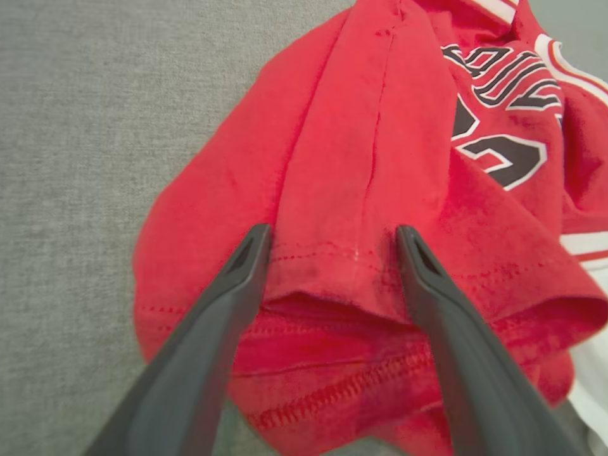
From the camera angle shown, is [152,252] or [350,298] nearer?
[350,298]

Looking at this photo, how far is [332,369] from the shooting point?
9.8 centimetres

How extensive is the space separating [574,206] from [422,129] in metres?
0.079

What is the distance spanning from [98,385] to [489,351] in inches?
4.32

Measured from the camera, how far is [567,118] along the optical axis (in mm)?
157

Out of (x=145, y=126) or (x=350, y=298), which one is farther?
(x=145, y=126)

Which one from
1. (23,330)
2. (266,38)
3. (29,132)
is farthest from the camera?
(266,38)

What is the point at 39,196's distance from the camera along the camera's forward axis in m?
0.112

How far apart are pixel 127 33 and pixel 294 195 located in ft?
0.424

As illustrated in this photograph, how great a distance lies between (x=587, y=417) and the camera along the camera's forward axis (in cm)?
11.6

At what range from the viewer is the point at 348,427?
0.095 metres

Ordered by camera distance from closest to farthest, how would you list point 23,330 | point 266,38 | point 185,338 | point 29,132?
point 185,338 < point 23,330 < point 29,132 < point 266,38

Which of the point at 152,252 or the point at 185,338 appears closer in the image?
the point at 185,338

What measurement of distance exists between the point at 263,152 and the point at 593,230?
0.492 feet

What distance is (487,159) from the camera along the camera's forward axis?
144 mm

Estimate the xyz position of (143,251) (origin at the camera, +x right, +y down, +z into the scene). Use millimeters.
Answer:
(-56, 8, 110)

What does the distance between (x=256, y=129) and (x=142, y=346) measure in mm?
91

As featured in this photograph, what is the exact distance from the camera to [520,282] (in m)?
0.093

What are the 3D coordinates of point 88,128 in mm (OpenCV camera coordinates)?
(-88, -41, 126)

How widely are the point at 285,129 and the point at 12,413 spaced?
0.131m

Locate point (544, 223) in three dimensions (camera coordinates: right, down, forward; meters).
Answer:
(0.094, -0.002, 0.114)

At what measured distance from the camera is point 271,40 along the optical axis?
176mm

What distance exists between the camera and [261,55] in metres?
0.168
